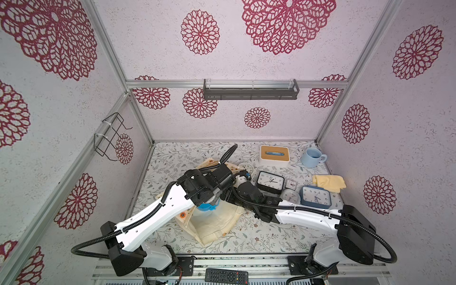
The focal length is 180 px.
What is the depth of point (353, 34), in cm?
79.0
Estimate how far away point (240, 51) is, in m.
0.838
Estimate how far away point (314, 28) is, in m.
0.768
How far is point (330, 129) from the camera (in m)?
1.153
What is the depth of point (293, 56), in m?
0.856
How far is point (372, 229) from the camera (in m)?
0.463
